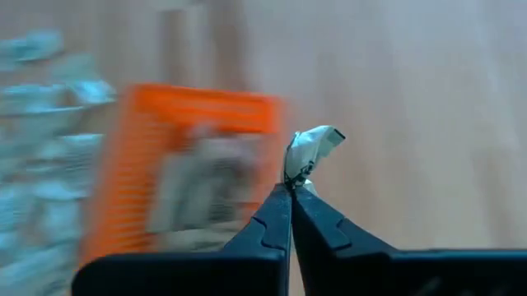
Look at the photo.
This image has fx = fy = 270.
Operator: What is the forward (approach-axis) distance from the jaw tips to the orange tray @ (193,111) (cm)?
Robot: That'd be 11.6 centimetres.
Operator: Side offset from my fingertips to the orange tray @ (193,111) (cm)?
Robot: 6.9 centimetres left, more or less.
